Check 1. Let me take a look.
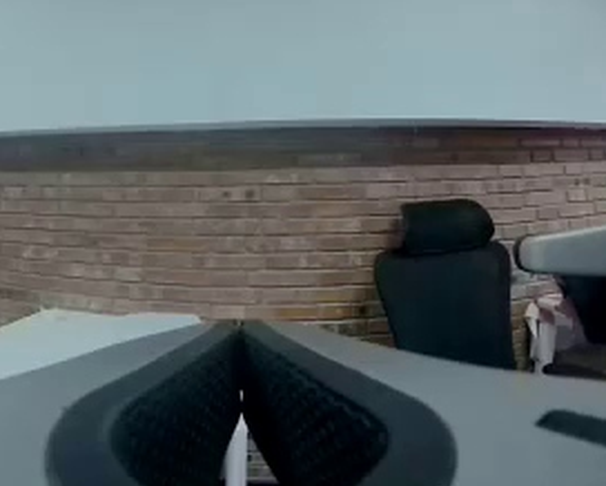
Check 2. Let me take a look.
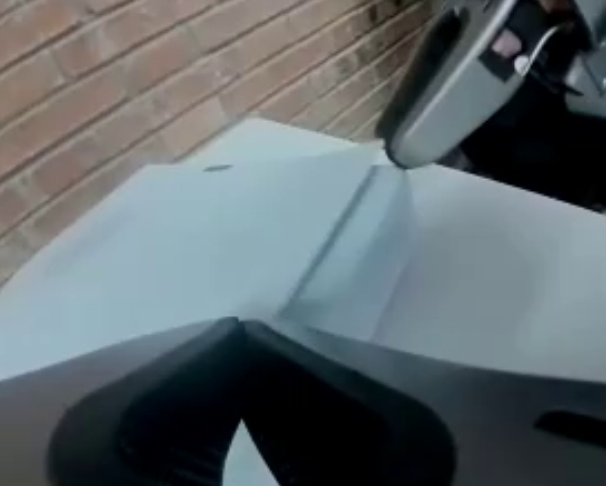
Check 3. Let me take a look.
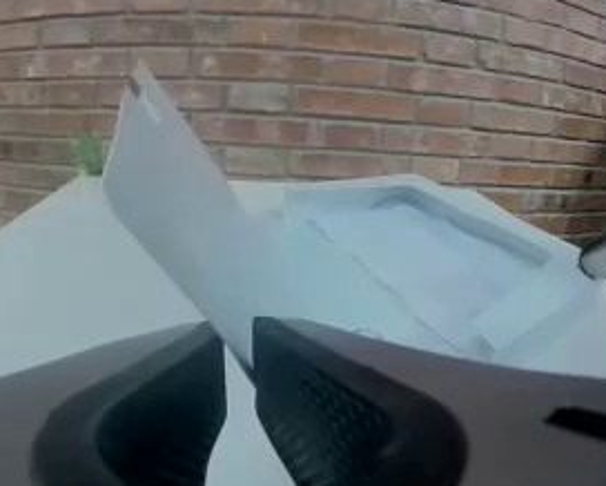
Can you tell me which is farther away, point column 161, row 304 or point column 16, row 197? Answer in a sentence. Point column 16, row 197 is more distant.
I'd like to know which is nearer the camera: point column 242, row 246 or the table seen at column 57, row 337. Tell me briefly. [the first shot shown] Should be the table seen at column 57, row 337.
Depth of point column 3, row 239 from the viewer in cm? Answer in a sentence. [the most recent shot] I'd say 33.3 cm.
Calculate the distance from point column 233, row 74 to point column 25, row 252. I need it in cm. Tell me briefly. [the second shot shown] About 41.5 cm apart.
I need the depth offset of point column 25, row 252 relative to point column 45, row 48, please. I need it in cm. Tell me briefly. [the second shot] Close to 9.6 cm.
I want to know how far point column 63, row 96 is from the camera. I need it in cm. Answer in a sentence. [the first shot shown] Its depth is about 90.6 cm.
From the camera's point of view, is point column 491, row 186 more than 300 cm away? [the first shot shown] no
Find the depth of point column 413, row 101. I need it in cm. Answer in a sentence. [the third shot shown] The camera is 59.5 cm from point column 413, row 101.
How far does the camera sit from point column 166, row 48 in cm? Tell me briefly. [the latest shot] Somewhere near 48.3 cm.
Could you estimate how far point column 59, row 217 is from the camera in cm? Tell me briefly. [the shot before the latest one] Looks like 39.2 cm.
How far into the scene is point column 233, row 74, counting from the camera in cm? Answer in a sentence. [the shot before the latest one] That's 47.1 cm.
